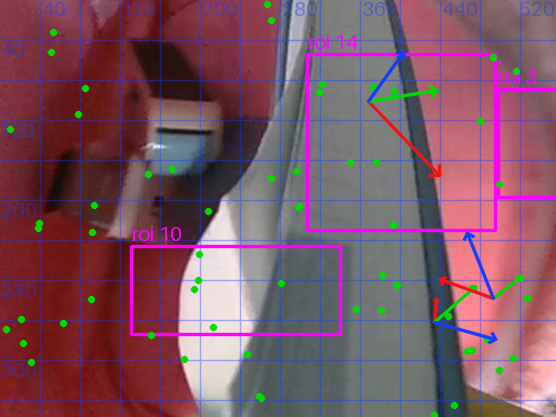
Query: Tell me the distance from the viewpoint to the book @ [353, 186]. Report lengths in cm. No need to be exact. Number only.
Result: 6
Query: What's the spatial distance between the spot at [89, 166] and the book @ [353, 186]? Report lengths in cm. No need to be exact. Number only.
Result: 26
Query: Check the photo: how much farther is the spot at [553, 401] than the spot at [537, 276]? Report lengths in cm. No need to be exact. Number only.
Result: 5
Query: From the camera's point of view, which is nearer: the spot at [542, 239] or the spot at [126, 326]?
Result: spot at [542, 239]
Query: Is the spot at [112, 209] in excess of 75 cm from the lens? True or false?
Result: false
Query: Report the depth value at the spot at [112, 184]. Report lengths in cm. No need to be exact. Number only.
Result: 30
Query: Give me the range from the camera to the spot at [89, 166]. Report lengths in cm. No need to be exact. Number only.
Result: 31
